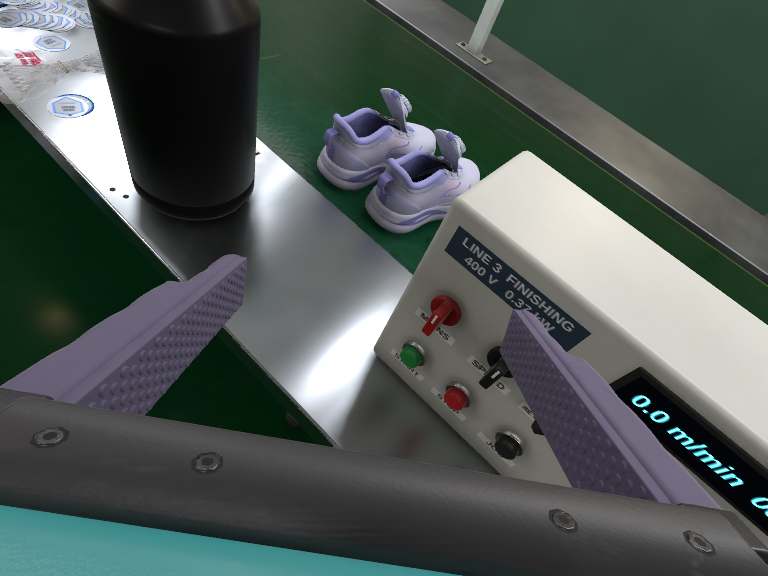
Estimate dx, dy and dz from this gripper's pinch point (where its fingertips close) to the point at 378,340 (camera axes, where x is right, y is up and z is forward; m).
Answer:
(-0.003, -0.051, 0.277)

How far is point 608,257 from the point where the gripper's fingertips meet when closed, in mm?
207

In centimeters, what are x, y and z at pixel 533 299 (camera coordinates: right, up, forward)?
(10.9, -0.8, 31.1)

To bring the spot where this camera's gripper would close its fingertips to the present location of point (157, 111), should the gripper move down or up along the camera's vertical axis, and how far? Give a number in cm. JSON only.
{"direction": "up", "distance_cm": 18.0}

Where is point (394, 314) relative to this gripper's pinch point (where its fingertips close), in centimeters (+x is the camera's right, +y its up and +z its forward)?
(1.4, -1.8, 22.9)

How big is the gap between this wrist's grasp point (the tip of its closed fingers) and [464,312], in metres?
0.175

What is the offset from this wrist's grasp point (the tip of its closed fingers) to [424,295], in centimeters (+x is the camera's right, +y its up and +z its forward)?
(4.0, 0.2, 18.2)

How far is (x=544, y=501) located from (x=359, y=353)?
43.2 centimetres

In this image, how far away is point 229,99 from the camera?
43.0cm

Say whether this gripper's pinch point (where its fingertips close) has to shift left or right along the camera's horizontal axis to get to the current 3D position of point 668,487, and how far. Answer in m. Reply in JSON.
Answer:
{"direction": "right", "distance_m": 0.070}

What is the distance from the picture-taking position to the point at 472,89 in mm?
966

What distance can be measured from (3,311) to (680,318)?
147.9cm

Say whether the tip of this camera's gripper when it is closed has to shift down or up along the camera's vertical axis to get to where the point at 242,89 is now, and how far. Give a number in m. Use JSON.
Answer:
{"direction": "up", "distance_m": 0.212}

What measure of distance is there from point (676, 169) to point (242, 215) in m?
0.997

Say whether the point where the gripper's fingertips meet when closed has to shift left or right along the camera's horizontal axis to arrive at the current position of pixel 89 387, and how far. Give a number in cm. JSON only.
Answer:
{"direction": "left", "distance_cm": 6.2}

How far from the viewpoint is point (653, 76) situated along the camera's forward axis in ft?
6.493

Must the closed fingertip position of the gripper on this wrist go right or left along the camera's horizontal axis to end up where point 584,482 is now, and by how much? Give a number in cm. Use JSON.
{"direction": "right", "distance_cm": 6.2}

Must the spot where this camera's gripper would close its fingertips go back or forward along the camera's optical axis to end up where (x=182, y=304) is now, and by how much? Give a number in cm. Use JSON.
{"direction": "back", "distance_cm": 6.7}

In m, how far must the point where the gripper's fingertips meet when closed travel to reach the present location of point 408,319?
0.220

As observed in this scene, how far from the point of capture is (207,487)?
0.206ft
